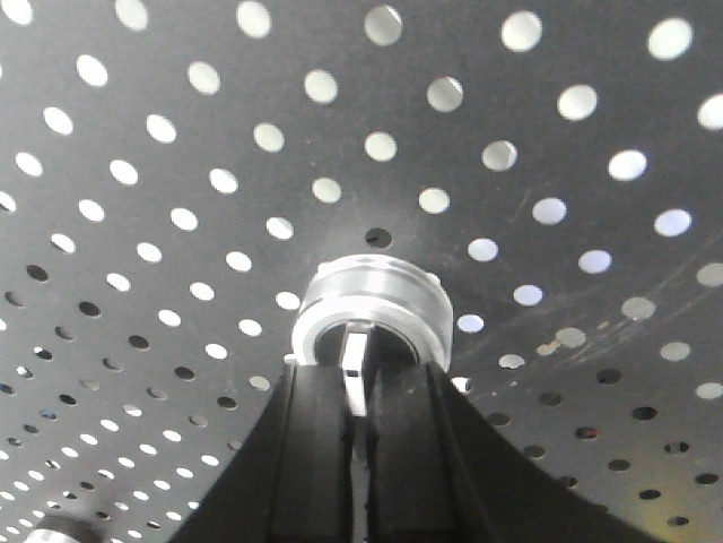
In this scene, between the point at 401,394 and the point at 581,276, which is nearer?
the point at 401,394

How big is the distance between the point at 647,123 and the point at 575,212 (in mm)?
22

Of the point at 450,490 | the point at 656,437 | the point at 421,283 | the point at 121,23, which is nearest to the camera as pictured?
the point at 450,490

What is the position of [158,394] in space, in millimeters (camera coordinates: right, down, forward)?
(-64, 45, 178)

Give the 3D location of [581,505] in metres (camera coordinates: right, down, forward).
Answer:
(0.026, 0.030, 0.067)

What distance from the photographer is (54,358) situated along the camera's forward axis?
0.175m

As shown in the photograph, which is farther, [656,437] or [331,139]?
[656,437]

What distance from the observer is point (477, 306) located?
13.7cm

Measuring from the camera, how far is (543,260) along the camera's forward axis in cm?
12.6

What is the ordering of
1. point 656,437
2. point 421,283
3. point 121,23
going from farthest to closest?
1. point 656,437
2. point 421,283
3. point 121,23

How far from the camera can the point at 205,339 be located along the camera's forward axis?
159mm

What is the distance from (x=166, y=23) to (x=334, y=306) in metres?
0.065

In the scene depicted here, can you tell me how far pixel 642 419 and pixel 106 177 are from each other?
5.87 inches

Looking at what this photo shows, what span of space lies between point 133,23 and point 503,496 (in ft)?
0.340

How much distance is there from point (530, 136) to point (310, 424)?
6.8 centimetres

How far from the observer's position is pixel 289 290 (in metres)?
0.143

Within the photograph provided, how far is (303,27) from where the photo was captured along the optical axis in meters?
0.104

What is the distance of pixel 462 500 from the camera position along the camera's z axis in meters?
0.071

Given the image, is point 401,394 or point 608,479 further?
point 608,479

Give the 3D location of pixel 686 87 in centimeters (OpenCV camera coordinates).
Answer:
(5.8, -2.9, 10.0)

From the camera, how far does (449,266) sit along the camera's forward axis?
13.2cm

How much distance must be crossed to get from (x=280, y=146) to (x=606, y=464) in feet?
0.424

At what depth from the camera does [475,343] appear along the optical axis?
0.474ft
